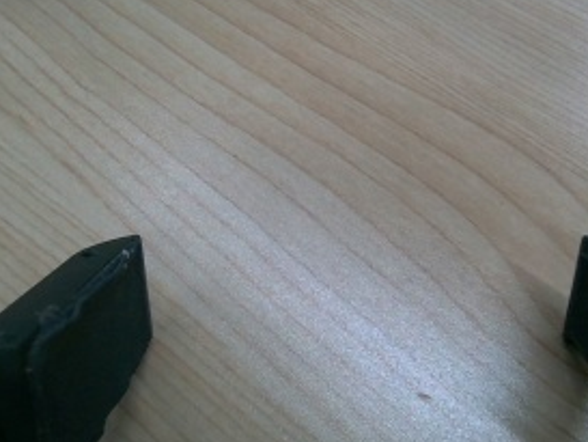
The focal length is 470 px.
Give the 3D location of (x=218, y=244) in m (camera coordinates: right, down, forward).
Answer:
(-0.017, 0.006, 0.110)

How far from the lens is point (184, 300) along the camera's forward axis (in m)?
0.10

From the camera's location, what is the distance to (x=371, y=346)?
97 mm

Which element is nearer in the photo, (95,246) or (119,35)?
(95,246)

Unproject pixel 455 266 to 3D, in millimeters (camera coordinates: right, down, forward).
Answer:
(37, 10, 104)

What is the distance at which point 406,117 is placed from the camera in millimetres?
126

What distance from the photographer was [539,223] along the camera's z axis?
109 millimetres

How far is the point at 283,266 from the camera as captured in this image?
0.11 m

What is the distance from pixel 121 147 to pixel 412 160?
0.08 meters

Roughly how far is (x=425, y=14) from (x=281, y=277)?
3.83 inches

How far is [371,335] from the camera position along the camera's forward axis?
9.8 centimetres

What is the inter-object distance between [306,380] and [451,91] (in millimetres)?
87

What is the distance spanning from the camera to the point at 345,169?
4.66 inches

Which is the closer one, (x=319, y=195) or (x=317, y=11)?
(x=319, y=195)

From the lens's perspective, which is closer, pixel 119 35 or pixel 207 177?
pixel 207 177

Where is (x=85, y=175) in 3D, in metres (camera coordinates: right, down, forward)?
(-0.053, -0.011, 0.121)

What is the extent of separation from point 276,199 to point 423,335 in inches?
1.83

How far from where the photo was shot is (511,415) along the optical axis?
0.292 ft

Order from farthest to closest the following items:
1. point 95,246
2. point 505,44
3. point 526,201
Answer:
1. point 505,44
2. point 526,201
3. point 95,246

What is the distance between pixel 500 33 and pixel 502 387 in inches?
4.11

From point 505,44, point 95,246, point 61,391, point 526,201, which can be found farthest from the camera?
point 505,44

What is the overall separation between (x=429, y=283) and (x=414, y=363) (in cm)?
1.8

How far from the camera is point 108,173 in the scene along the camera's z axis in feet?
0.40
